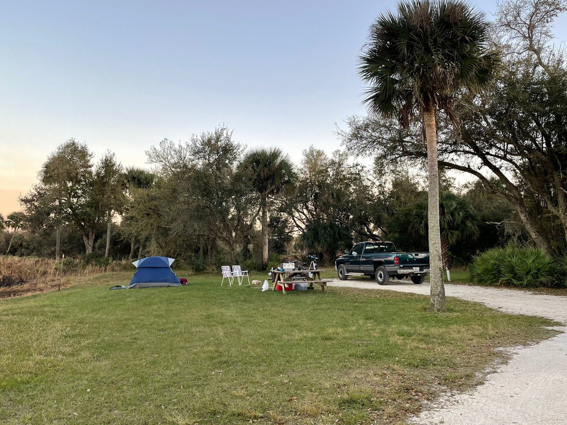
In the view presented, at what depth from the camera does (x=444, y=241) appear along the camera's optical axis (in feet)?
69.6

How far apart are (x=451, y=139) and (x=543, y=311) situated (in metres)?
9.17

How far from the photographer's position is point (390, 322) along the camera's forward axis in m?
7.76

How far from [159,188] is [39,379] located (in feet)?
76.8

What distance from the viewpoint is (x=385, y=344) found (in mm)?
5971

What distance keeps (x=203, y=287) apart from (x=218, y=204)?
6758 mm

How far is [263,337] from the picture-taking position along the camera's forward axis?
21.4 ft

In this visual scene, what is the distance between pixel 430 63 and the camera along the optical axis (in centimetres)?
916

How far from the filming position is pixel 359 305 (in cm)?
1004

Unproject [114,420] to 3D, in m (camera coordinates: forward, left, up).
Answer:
(3.40, 1.48, -1.81)

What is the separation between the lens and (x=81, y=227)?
32.7m

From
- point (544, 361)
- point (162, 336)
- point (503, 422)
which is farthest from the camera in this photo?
point (162, 336)

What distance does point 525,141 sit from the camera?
1560 cm

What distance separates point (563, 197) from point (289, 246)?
24093mm

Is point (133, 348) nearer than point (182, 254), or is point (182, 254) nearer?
point (133, 348)

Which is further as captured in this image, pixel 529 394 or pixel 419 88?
pixel 419 88

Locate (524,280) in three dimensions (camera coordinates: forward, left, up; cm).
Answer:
(1416, -867, -245)

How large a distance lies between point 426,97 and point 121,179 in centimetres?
2838

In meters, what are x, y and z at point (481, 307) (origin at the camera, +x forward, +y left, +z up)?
(9.55, -4.81, -2.31)

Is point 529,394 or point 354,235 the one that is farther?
point 354,235

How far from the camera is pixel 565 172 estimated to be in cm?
1500

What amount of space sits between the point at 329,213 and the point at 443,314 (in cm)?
2295

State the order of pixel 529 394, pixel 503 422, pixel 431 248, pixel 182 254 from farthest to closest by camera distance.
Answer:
pixel 182 254, pixel 431 248, pixel 529 394, pixel 503 422
